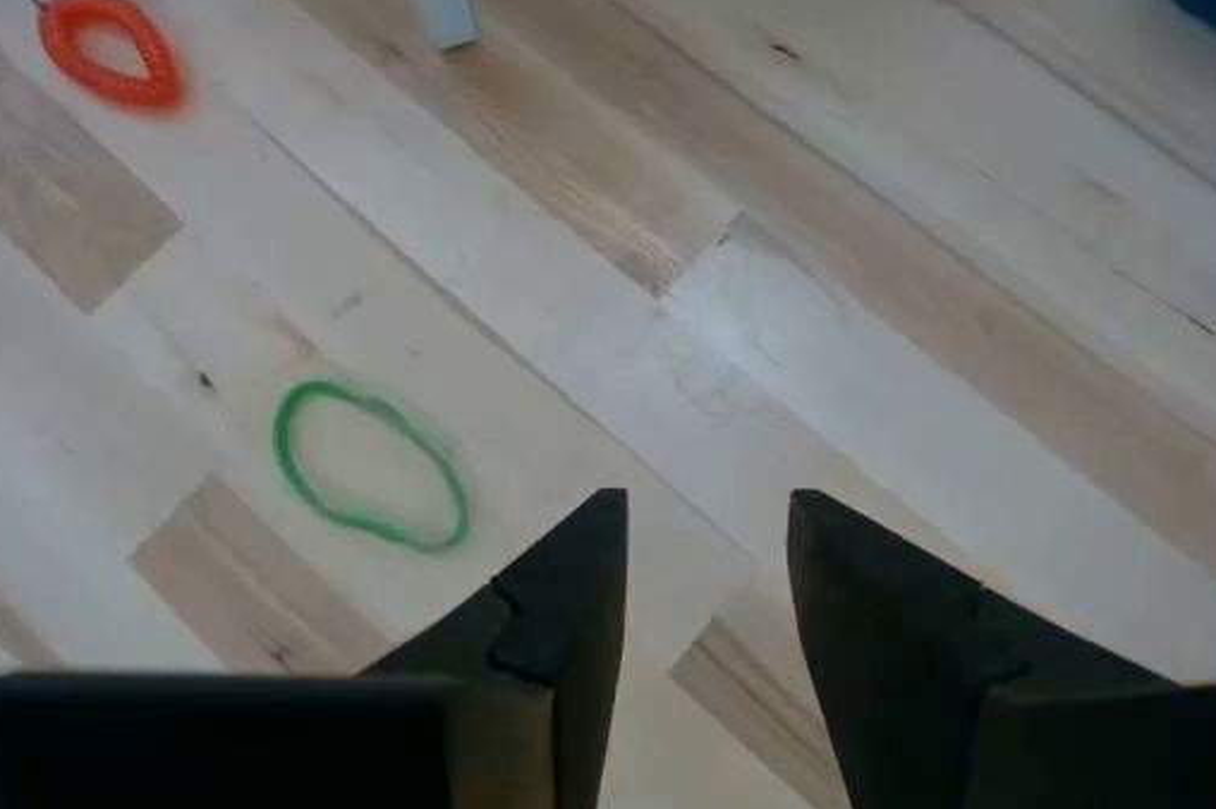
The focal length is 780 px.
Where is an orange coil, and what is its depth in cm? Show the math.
Pixel: (73, 10)
Edge pixels: (89, 89), (138, 7)
Apparent span = sqrt((138 - 89)^2 + (89 - 7)^2) = 96 px
Real span: about 3.6 cm
Distance = focal length * real span / apparent span = 780 * 3.6 / 96 = 29.2 cm
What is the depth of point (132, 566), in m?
0.249
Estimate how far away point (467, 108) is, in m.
0.281
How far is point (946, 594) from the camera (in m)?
0.072
